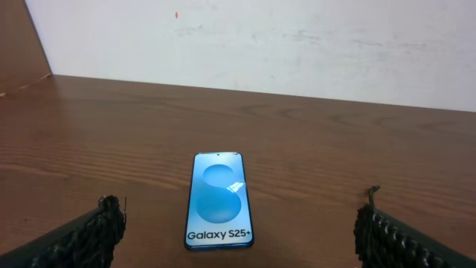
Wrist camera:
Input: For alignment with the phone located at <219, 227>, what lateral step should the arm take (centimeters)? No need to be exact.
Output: left: 2 cm
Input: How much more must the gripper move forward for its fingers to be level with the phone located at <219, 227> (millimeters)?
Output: 126 mm
